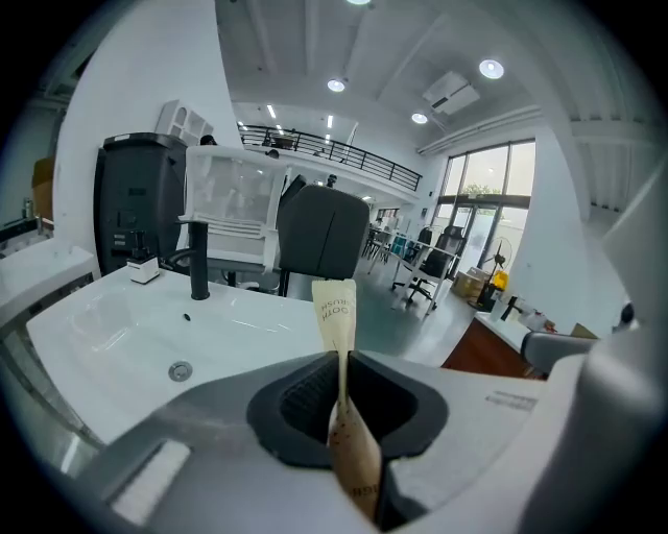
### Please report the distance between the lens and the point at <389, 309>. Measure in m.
1.579 meters, roughly.

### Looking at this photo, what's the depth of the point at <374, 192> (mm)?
5596 millimeters.

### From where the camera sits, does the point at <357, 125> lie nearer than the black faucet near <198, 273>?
Nope

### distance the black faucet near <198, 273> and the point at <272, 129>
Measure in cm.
That's roughly 694.9 centimeters.

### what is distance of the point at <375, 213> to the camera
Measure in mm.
6669 millimeters.

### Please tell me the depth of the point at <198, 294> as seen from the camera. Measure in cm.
The point at <198, 294> sits about 28.8 centimeters away.

